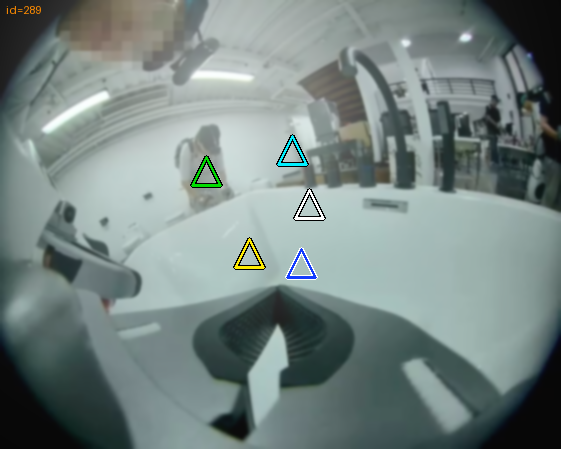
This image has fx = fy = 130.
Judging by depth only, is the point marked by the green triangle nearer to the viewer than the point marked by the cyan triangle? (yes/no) Yes
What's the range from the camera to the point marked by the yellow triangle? 722 mm
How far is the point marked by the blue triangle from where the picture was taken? 600 mm
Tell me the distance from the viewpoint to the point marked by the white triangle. 471 mm
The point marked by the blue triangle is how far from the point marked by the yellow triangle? 295 mm
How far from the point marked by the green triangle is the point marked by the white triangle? 1293 mm
